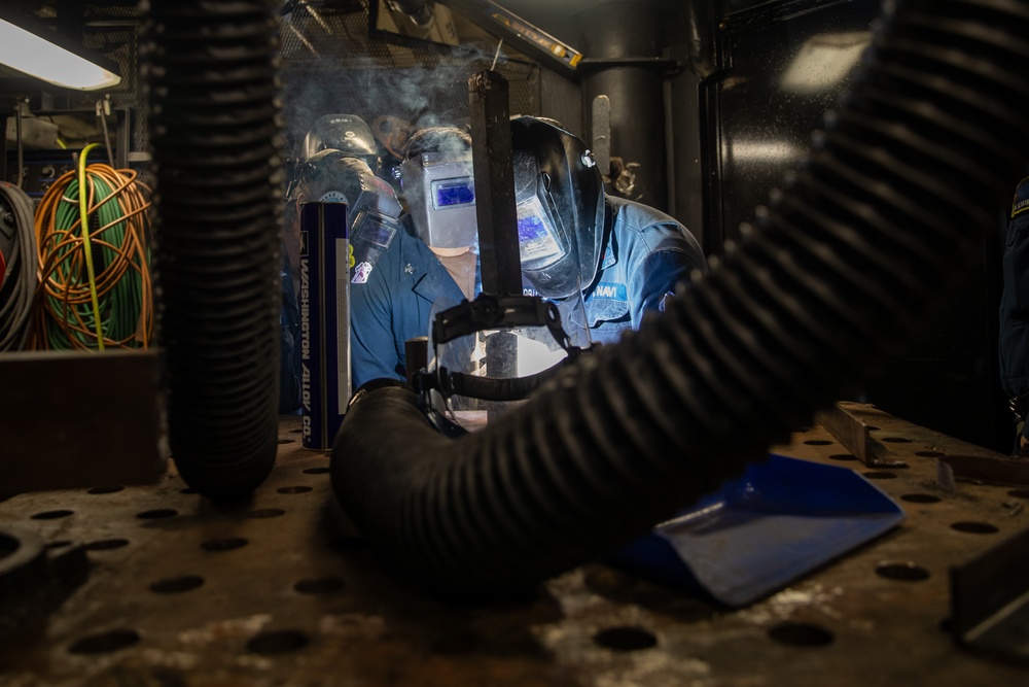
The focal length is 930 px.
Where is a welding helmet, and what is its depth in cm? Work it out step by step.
Position in the image: (557, 207)
Endpoints: (542, 121), (567, 296)
Span in the image = √((567 − 542)² + (296 − 121)²) = 177 px
Actual span ≈ 30.0 cm
Depth = focal length × actual span / span in the image = 930 × 30.0 / 177 = 157.6 cm
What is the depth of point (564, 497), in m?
0.74
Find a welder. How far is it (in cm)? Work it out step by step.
Position in the image: (418, 254)
Endpoints: (358, 386), (463, 131)
Span in the image = √((463 − 358)² + (386 − 131)²) = 276 px
Actual span ≈ 55.6 cm
Depth = focal length × actual span / span in the image = 930 × 55.6 / 276 = 187.3 cm
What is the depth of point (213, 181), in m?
0.82
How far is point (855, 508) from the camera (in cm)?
90.6
